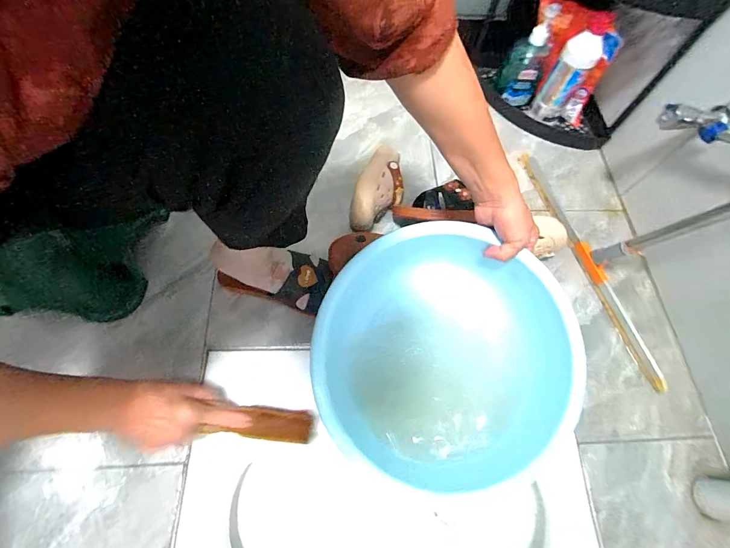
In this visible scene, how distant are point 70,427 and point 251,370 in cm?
22.4

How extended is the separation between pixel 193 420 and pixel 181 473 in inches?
4.68

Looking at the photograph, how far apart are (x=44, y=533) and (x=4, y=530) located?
52 millimetres

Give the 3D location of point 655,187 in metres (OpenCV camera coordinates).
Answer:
(0.515, -0.152, 0.611)

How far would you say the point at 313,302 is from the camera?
529 mm

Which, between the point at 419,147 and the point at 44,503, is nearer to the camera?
the point at 44,503

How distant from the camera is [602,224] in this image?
664 mm

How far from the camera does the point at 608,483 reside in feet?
1.552

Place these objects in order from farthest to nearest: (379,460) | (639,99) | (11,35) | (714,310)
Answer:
1. (639,99)
2. (714,310)
3. (379,460)
4. (11,35)

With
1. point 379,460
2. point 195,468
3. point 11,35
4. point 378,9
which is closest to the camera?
point 11,35

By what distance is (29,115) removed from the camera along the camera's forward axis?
16.2 cm

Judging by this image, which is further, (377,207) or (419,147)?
(419,147)

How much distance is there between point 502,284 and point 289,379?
0.340 m

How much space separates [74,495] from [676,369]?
886 millimetres

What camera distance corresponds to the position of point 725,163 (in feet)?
1.624

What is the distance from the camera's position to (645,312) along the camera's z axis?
590mm

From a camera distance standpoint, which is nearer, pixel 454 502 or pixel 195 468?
pixel 195 468

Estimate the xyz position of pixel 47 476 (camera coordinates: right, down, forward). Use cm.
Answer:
(-41.1, 26.2, 44.7)

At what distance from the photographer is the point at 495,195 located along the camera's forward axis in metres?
0.407

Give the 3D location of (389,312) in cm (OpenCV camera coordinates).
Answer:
(3.8, 6.0, 53.8)

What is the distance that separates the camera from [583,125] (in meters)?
0.787

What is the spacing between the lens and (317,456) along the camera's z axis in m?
0.539

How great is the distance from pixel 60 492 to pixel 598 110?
114.3 centimetres
